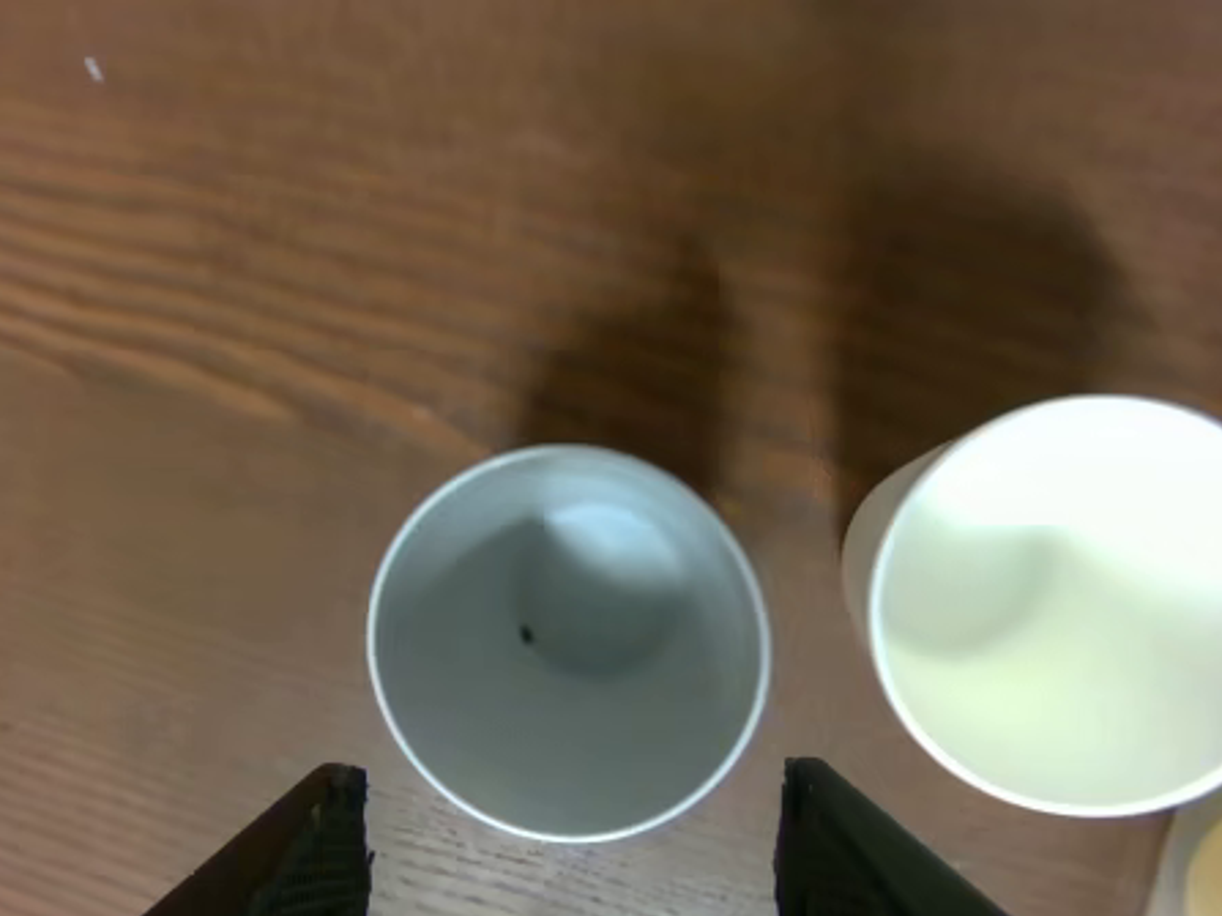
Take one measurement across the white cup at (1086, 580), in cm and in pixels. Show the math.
Real span ≈ 7.6 cm
Opposite edges: (1004, 415), (1194, 797)
Span in the image = √((1194 - 1004)² + (797 - 415)²) = 427 px
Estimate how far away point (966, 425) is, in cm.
23.9
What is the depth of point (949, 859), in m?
0.243
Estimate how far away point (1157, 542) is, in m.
0.191
